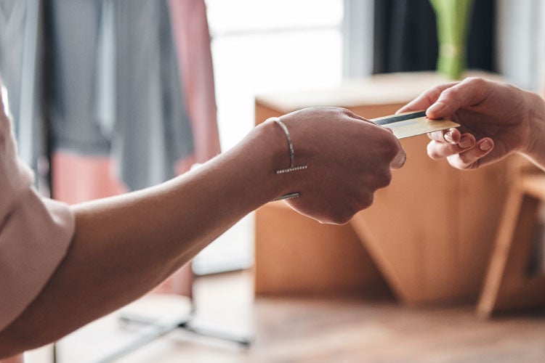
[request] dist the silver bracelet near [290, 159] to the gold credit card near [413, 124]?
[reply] 19.1 cm
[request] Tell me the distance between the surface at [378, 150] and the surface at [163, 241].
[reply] 19.4 cm
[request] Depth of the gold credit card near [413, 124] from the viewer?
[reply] 111.9 cm
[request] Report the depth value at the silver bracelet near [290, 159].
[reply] 95.3 cm
